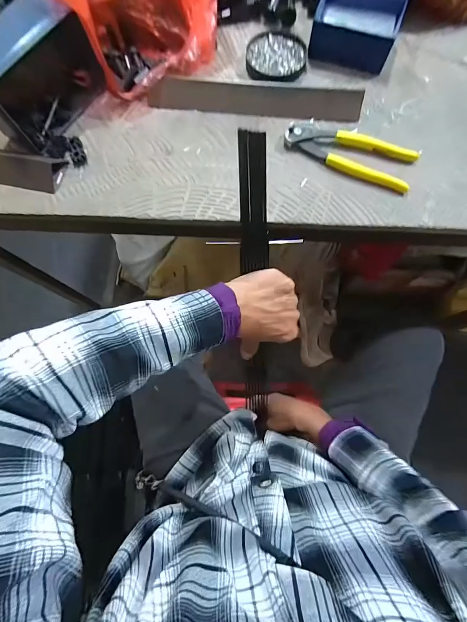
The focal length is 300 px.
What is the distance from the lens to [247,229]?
0.859ft

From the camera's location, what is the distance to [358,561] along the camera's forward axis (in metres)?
0.214

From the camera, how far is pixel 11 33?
0.332 m

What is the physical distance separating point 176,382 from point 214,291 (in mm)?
260

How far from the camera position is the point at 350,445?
0.414 metres

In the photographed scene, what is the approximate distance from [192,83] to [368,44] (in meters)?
0.245

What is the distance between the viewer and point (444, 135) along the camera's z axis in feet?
1.319

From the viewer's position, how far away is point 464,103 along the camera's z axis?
16.43 inches

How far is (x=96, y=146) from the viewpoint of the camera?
1.330 feet

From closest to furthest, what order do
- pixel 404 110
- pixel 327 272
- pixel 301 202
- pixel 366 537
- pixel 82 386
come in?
pixel 82 386, pixel 366 537, pixel 301 202, pixel 404 110, pixel 327 272

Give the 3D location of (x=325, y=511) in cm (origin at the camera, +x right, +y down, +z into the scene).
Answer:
(8.4, 18.2, 27.7)

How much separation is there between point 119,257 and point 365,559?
1094 mm

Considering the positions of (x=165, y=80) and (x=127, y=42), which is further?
(x=127, y=42)

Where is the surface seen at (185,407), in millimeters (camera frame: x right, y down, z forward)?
(-76, 154, 484)

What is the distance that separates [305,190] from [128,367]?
0.982 feet

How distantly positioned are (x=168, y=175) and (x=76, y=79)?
0.211m

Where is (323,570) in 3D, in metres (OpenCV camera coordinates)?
(0.062, 0.179, 0.210)

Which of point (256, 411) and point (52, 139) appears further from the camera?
point (256, 411)

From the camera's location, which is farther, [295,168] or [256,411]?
[256,411]

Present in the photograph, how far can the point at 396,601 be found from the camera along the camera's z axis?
18.4cm

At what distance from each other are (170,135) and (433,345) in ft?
1.636

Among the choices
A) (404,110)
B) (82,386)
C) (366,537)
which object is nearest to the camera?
(82,386)

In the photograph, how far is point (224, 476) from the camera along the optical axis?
37.2cm
